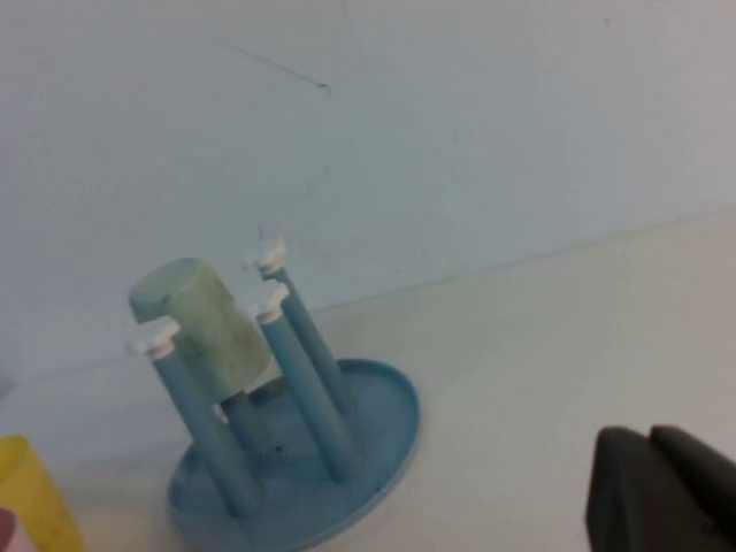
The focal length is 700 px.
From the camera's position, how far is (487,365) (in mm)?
509

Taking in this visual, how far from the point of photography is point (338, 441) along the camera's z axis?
0.448 metres

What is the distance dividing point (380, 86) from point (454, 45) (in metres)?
0.068

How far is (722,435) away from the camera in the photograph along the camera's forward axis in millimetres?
381

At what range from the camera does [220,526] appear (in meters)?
0.459

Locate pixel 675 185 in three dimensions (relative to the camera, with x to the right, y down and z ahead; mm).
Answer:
(258, -88, 586)

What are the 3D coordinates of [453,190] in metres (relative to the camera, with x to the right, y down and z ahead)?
(0.078, -0.089, 0.617)

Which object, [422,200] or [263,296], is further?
[422,200]

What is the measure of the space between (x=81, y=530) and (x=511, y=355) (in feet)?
1.108

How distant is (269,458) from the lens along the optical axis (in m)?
0.504

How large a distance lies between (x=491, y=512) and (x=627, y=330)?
6.82 inches

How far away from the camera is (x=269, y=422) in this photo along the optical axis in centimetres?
53.7

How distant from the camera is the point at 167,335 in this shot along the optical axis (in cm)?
39.9

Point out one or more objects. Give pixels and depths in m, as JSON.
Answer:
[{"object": "stand", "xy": [368, 437], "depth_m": 0.480}, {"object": "white table", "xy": [552, 346], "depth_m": 0.500}]

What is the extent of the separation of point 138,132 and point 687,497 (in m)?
0.611

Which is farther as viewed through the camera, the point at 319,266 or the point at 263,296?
the point at 319,266

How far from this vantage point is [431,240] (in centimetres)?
64.3
